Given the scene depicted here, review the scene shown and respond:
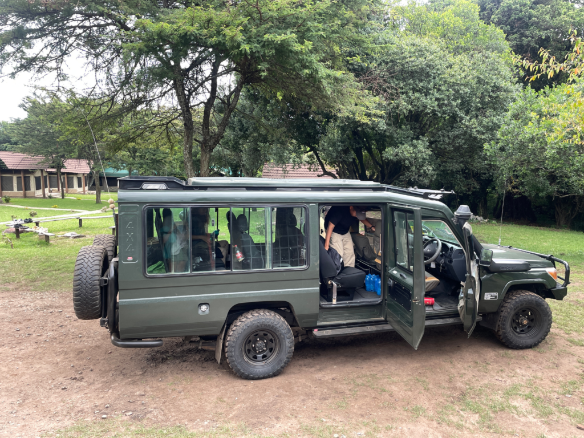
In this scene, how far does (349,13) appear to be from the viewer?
1029 cm

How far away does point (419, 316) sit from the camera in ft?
15.3

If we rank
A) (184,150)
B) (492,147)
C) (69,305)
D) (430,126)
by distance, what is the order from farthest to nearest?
(430,126), (492,147), (184,150), (69,305)

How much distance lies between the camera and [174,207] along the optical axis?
15.0ft

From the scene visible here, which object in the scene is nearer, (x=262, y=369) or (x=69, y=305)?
(x=262, y=369)

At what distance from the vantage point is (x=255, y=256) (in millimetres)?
4902

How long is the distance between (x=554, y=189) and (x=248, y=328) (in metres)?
20.2

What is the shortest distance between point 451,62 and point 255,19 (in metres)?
11.2

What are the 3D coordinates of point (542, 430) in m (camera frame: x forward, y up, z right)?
(3.92, -2.13, 2.52)

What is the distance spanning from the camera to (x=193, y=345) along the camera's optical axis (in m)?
5.88

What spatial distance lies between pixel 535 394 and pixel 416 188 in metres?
3.00

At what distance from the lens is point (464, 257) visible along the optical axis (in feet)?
18.6

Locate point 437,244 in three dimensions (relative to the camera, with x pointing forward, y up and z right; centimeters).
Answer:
(600, -39, 224)

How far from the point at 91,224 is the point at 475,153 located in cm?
1851

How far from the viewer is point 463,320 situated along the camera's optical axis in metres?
5.10

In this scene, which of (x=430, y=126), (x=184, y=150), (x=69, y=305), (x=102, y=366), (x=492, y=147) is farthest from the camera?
(x=430, y=126)

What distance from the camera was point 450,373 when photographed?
16.5 ft

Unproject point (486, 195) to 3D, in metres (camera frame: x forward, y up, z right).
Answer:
(26.16, 1.59, 13.09)

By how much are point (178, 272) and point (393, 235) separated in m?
2.87

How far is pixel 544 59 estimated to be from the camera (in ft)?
22.5

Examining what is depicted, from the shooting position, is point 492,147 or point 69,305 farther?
point 492,147

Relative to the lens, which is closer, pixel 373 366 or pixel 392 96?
pixel 373 366

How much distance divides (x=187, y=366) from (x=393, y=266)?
10.1 ft
